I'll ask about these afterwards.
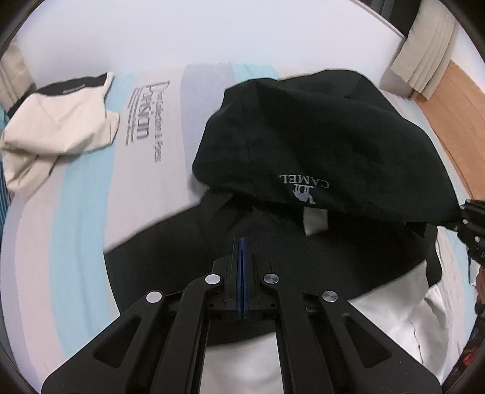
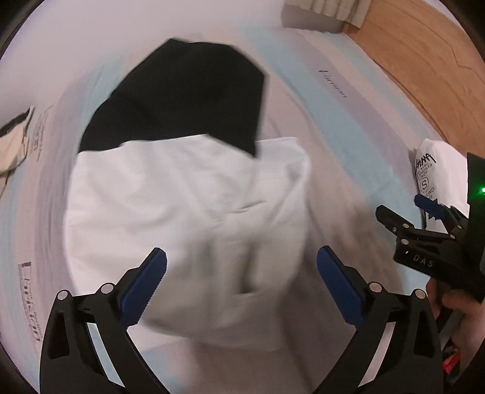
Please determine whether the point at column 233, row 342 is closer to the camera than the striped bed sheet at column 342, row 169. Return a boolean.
True
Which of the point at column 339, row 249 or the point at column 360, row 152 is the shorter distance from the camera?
Going with the point at column 339, row 249.
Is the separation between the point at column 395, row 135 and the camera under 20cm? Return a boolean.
False
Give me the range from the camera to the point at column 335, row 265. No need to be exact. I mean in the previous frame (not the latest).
Somewhere near 23cm.
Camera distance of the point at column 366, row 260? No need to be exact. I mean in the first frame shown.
Approximately 23cm.
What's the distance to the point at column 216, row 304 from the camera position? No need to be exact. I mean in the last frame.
Approximately 22cm.
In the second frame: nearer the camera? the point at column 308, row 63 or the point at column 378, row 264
The point at column 378, row 264, I think.
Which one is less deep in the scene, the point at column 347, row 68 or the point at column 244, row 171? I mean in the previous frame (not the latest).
The point at column 244, row 171 is closer to the camera.
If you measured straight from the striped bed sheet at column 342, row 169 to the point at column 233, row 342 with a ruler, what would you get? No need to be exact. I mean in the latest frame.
Approximately 35cm.
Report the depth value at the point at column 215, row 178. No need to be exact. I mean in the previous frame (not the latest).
Its depth is about 22cm.
